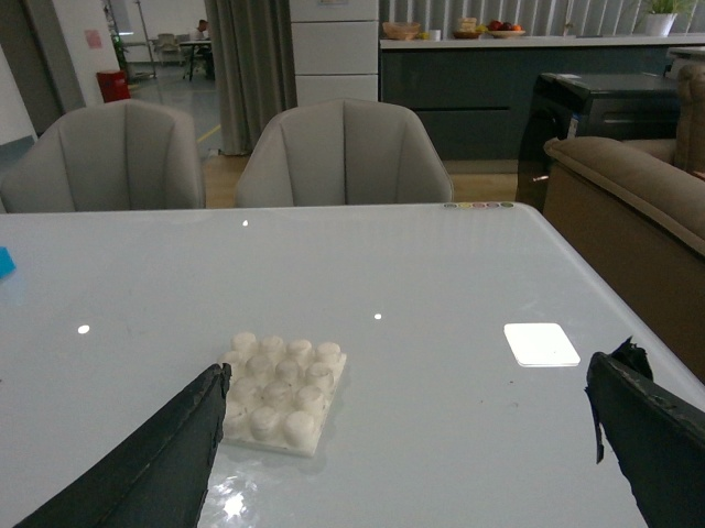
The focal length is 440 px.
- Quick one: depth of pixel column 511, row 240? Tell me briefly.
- 74.2 centimeters, roughly.
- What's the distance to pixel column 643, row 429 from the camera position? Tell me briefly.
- The depth is 8.2 centimeters.
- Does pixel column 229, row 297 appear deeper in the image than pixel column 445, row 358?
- yes
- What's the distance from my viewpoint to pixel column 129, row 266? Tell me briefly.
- Estimated at 69.2 centimeters.
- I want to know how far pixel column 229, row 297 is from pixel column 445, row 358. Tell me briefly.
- Just about 30.4 centimeters.
